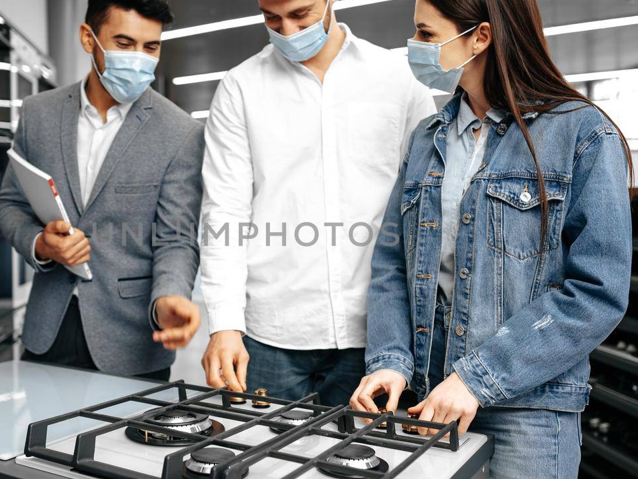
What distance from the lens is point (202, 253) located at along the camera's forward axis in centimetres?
152

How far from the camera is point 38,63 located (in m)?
4.28

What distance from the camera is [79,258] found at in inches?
59.1

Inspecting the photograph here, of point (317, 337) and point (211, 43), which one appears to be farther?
point (211, 43)

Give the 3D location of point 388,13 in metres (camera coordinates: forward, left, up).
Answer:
(8.33, -0.81, 2.67)

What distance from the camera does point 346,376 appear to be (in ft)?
5.03

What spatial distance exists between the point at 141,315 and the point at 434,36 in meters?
0.95

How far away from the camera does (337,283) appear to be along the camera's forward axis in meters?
1.50

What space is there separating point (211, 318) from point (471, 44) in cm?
72

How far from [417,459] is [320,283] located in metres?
0.64

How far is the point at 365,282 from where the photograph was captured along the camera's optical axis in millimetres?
1521

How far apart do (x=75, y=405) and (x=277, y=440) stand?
0.52 m

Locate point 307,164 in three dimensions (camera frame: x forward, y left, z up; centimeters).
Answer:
(153, 3, 17)

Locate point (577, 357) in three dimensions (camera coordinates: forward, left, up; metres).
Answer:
(1.10, -0.39, -0.18)

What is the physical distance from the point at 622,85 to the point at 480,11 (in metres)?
6.51

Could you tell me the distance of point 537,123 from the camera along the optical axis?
119cm

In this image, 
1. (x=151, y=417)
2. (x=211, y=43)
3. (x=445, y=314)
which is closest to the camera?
(x=151, y=417)

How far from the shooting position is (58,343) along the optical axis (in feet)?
5.62

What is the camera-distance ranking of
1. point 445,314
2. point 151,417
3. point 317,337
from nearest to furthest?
point 151,417 < point 445,314 < point 317,337

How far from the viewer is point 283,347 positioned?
152 centimetres

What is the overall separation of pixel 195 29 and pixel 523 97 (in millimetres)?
7839

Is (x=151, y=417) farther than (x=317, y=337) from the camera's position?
No

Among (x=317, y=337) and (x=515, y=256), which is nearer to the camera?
(x=515, y=256)
